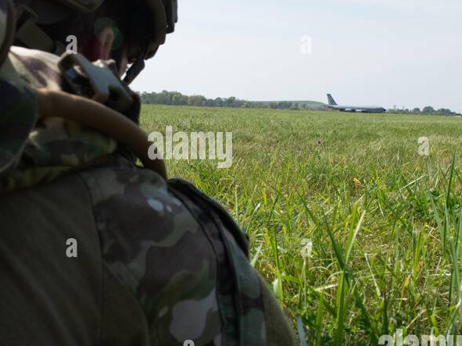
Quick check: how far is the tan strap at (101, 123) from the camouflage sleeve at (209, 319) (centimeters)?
18.8 cm
